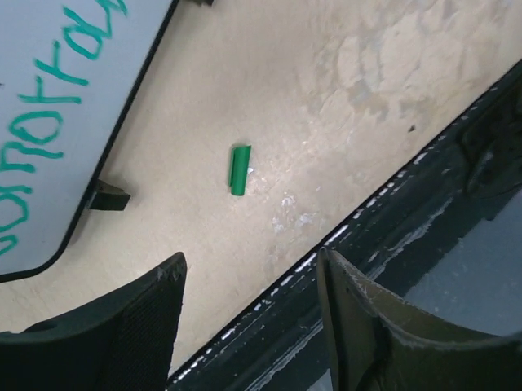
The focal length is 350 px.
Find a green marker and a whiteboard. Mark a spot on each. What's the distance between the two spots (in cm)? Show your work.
Green marker: at (241, 151), depth ~ 28.1 cm
Whiteboard: at (34, 61), depth ~ 16.3 cm
Difference in the image plane ~ 9.0 cm
Depth difference = 28.1 - 16.3 = 11.8 cm
Straight-line distance = sqrt(difference in the image plane**2 + depth difference**2) = sqrt(9.0**2 + 11.8**2) = 14.8 cm
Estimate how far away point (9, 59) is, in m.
0.153
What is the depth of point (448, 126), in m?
0.362
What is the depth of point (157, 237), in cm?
28.0
